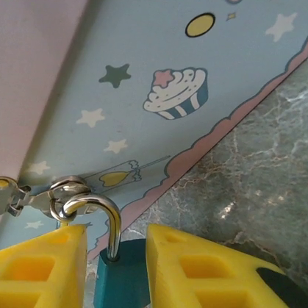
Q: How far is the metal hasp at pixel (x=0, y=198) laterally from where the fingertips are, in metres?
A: It comes to 0.035 metres left.
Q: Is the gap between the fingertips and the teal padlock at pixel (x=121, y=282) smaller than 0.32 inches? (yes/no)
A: No
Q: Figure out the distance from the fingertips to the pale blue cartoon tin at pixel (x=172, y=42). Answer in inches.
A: Estimated at 2.5 inches.
